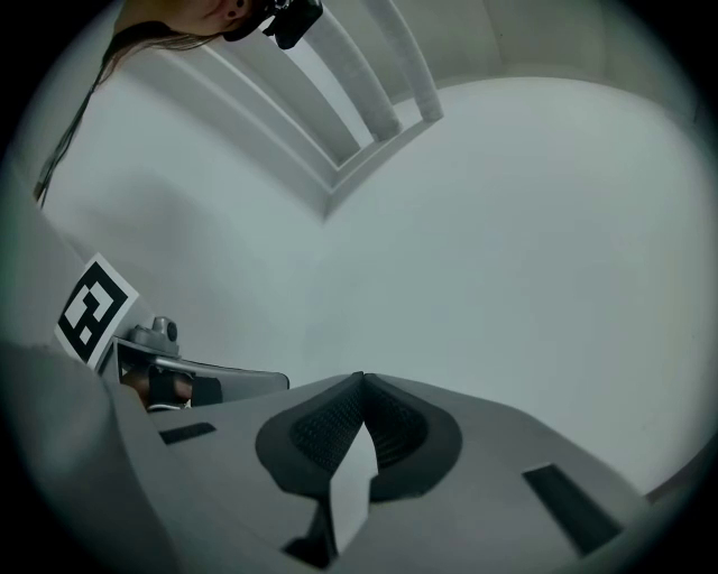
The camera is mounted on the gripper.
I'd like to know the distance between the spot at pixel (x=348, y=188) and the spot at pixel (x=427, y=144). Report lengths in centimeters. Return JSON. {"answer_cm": 35.6}
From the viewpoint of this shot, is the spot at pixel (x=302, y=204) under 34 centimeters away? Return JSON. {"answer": false}
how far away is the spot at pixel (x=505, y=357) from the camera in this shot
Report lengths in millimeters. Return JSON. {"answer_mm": 222}
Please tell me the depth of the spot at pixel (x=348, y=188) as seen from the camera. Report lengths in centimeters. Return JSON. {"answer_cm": 63.7}
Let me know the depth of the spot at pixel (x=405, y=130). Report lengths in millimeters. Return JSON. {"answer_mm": 604}
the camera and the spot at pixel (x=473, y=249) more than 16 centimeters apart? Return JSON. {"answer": true}
